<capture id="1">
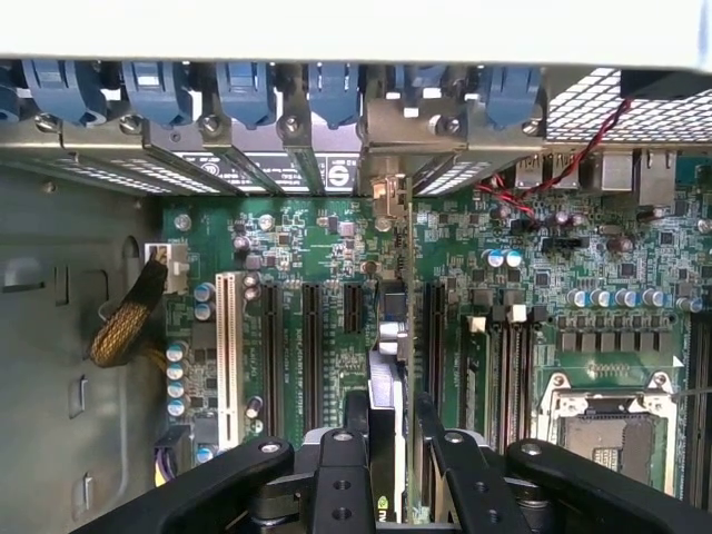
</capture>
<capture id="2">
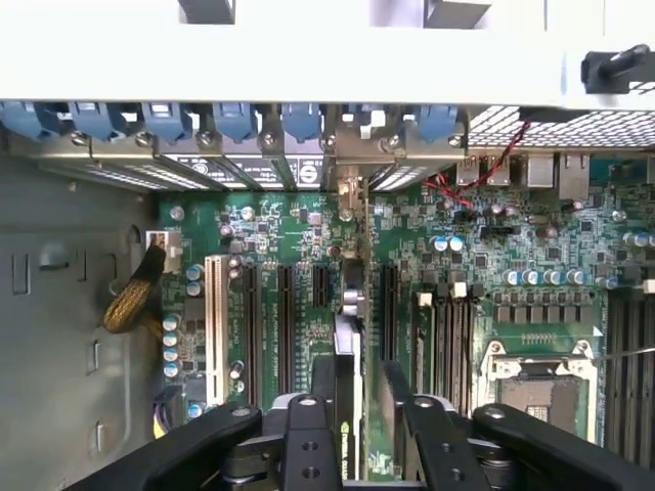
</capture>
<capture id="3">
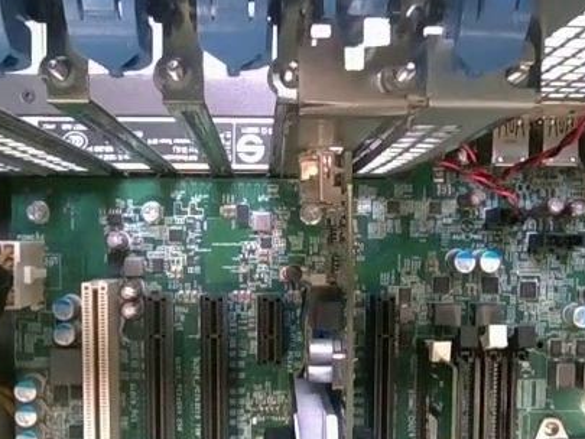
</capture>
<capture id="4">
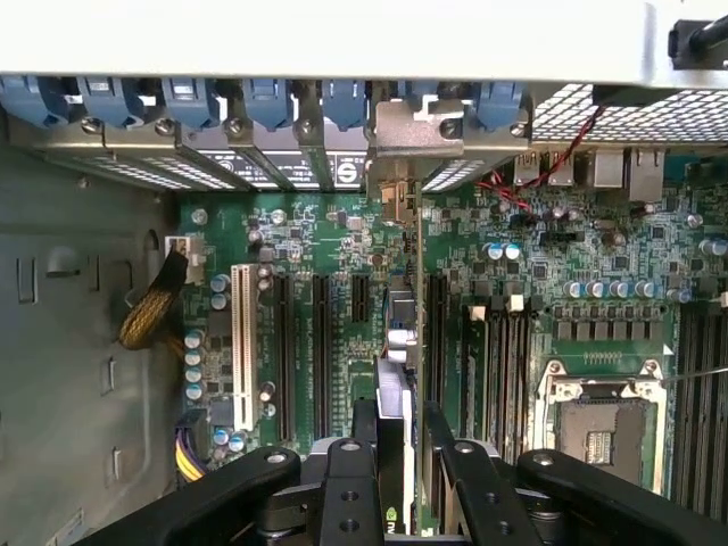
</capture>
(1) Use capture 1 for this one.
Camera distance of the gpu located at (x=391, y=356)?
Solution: 14.9cm.
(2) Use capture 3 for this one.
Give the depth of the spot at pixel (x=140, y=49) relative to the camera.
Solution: 9.3cm.
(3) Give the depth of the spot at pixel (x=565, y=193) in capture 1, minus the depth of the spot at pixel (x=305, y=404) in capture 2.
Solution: 11.6cm.
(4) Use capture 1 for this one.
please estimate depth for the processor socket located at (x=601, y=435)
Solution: 23.0cm.
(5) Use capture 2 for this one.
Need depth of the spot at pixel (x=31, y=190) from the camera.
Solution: 14.0cm.
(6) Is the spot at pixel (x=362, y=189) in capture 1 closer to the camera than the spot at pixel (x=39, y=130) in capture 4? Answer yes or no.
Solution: No.
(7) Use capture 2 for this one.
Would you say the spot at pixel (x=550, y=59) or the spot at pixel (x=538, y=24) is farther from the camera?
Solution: The spot at pixel (x=538, y=24).
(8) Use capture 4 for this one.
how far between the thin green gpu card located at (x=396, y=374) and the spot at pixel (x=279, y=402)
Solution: 11.7cm.
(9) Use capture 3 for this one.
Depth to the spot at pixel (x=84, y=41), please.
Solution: 9.0cm.
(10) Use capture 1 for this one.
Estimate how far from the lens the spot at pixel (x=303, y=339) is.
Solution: 22.1cm.
